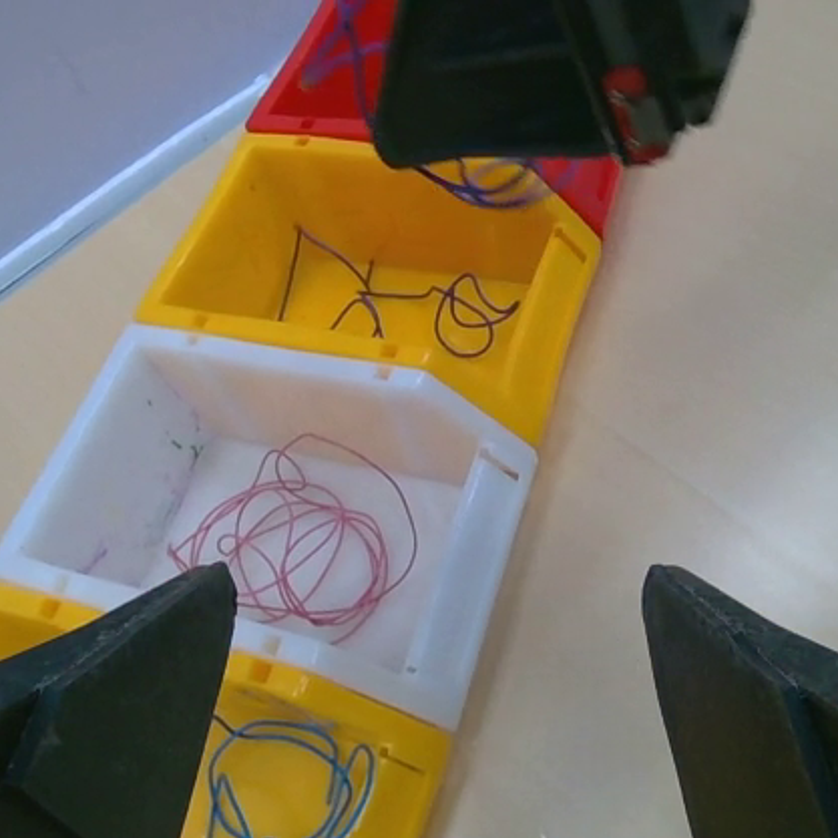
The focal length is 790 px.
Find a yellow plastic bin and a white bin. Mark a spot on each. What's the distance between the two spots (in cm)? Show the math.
Yellow plastic bin: pixel (242, 276), depth ~ 39.0 cm
White bin: pixel (183, 412), depth ~ 37.0 cm
Gap across the image ~ 7.3 cm
Depth gap = 39.0 - 37.0 = 2.0 cm
Total distance = sqrt(gap across the image**2 + depth gap**2) = sqrt(7.3**2 + 2.0**2) = 7.6 cm
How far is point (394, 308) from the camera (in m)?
0.416
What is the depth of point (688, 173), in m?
0.429
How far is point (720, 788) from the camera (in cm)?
11.0
